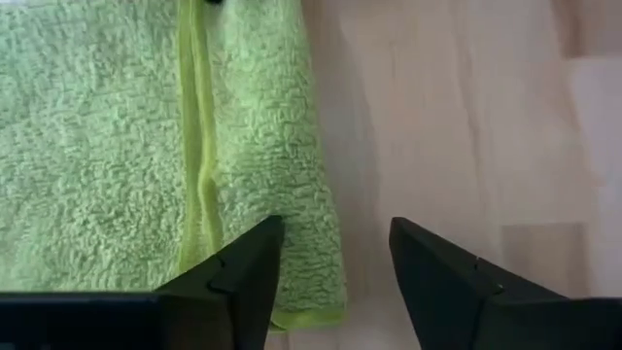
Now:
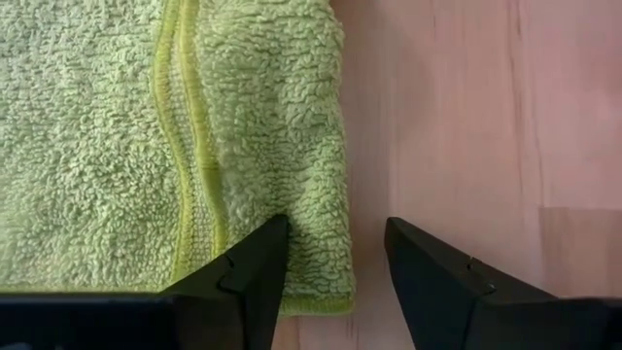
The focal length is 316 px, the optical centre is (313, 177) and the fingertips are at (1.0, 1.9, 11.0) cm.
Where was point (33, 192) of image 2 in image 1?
[41, 243]
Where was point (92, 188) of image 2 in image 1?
[96, 234]
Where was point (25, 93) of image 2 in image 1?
[29, 154]
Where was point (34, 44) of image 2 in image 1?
[34, 109]
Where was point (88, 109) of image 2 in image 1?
[87, 162]
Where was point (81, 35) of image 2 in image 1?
[75, 97]
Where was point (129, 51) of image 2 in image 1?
[121, 107]
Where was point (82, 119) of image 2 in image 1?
[82, 172]
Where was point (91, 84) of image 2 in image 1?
[88, 139]
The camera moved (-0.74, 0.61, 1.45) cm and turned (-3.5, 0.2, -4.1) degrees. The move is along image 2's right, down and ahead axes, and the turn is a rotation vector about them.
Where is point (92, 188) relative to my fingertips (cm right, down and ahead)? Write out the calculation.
In image 1: (96, 234)
Lens distortion: small, but the parallax is too slight for a reliable depth
Depth ≈ 10.4 cm
Right of the camera = (x - centre x) * depth / focal length = (92 - 313) * 10.4 / 316 = -7.3 cm
Down from the camera = (y - centre y) * depth / focal length = (188 - 177) * 10.4 / 316 = 0.4 cm
From the fingertips = (right, down, depth) - fingertips = (-7.3, 0.4, 10.4) - (1.0, 1.9, 11.0) = (-8.3, -1.5, -0.6) cm
If I closed now, would that point be between the fingertips? no
